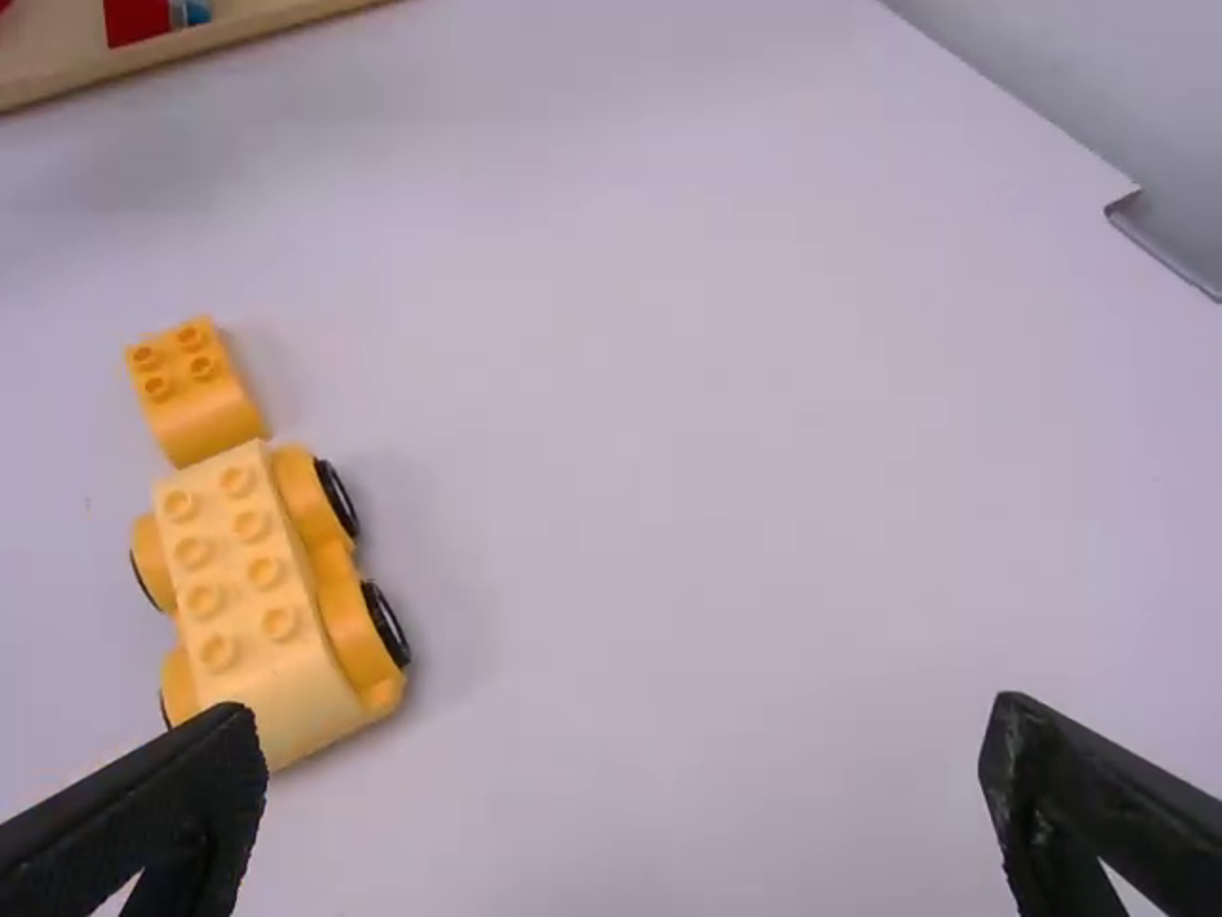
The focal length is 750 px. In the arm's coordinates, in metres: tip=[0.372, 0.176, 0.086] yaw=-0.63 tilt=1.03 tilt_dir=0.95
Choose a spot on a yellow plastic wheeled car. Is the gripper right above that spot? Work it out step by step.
Yellow plastic wheeled car: pixel (251, 585)
Going straight down, the gripper lands at: (626, 851)
Error right in the picture ≈ -0.098 m
Error up in the picture ≈ 0.058 m
Picture right, in the arm's axes = (cos(yaw), sin(yaw)) = (cos(-0.63), sin(-0.63)) = (0.808, -0.589)
Picture up, in the arm's axes = (-sin(yaw), cos(yaw)) = (0.589, 0.808)
Move = error right · picture right + error up · picture up = -0.098 · (0.808, -0.589) + 0.058 · (0.589, 0.808) = (-0.045, 0.105) m
Goal = tip + move = (0.372, 0.176) + (-0.045, 0.105) = (0.327, 0.281) m
Distance to move = √((-0.045)² + 0.105²) = 0.114 m
Lined up (within 0.02 m)? 0.114 ≥ 0.02, so no
